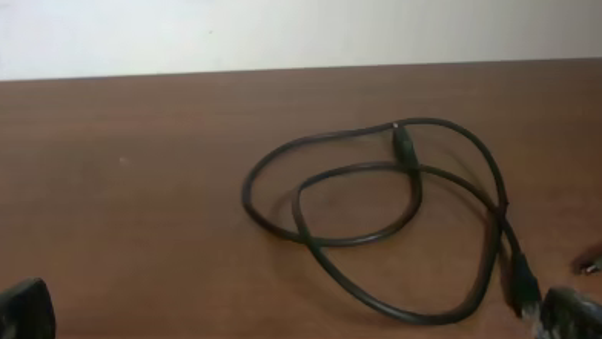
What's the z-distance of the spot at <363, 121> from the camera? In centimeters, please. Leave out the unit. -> 50.4
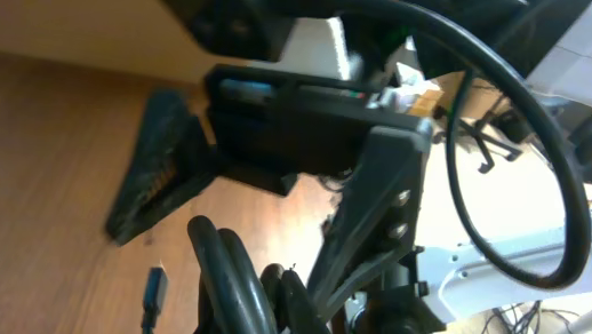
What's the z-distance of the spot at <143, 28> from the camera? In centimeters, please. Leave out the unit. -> 73.5
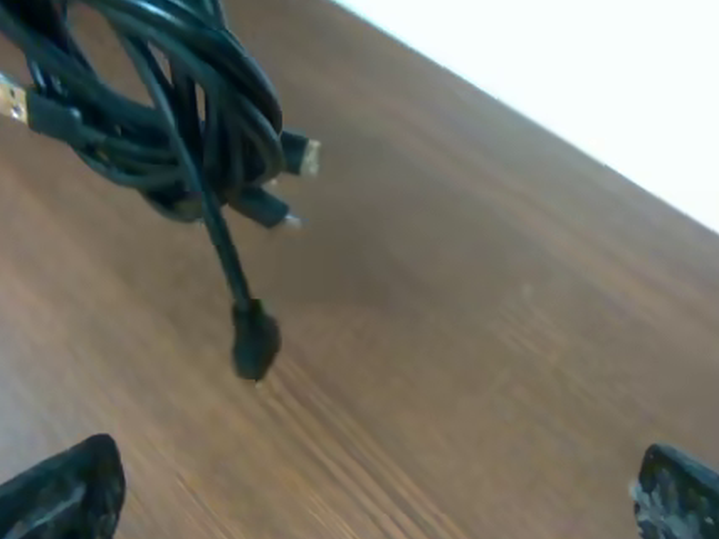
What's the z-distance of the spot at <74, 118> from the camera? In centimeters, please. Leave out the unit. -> 18.1
